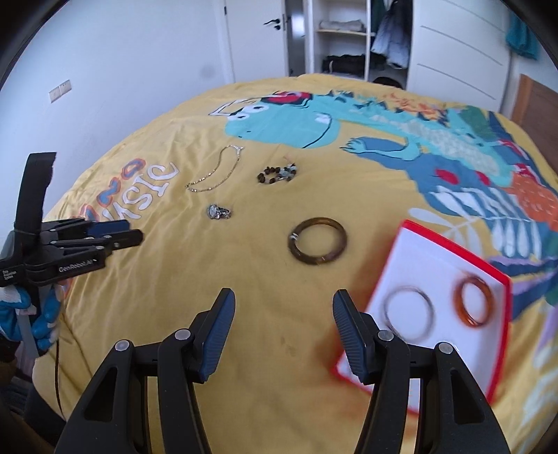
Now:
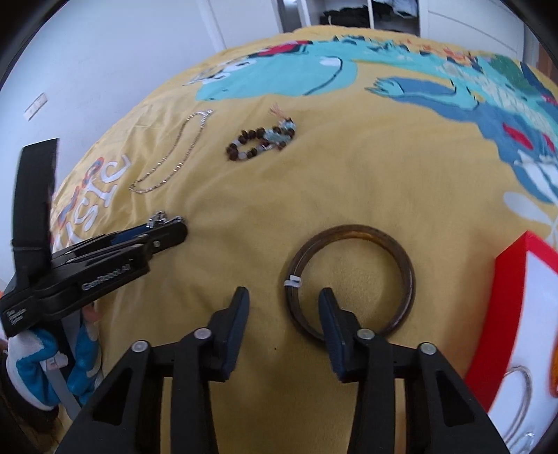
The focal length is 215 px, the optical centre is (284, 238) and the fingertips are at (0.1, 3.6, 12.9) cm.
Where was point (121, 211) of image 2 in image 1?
[179, 200]
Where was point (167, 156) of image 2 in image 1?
[214, 172]
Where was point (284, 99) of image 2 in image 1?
[291, 149]
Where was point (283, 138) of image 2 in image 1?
[290, 175]
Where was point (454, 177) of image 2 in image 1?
[377, 199]
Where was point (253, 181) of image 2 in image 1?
[272, 194]
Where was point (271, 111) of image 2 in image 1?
[284, 157]
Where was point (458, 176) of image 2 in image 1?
[380, 199]
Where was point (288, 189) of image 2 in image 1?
[292, 200]
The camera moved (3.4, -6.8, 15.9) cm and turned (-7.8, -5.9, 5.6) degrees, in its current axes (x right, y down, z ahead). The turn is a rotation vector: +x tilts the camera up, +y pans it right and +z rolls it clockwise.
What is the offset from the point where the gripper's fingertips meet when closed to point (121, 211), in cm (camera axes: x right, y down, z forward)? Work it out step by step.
In image 1: (179, 200)
Lens distortion: too large to triangulate
Depth by eye ~ 20.3 cm
Right of the camera ~ -19.6 cm
Down from the camera ~ -3.2 cm
Offset = (right, down, depth) - fingertips = (-19.6, -3.2, 20.3) - (0.1, 3.6, 12.9) = (-19.7, -6.8, 7.4) cm
Between the fingers? no
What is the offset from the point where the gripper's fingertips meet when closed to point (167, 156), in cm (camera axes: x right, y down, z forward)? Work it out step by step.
In image 1: (214, 172)
Lens distortion: too large to triangulate
Depth by eye ~ 23.1 cm
Right of the camera ~ -14.8 cm
Down from the camera ~ -10.3 cm
Offset = (right, down, depth) - fingertips = (-14.8, -10.3, 23.1) - (0.1, 3.6, 12.9) = (-14.9, -13.9, 10.2) cm
Between the fingers? no
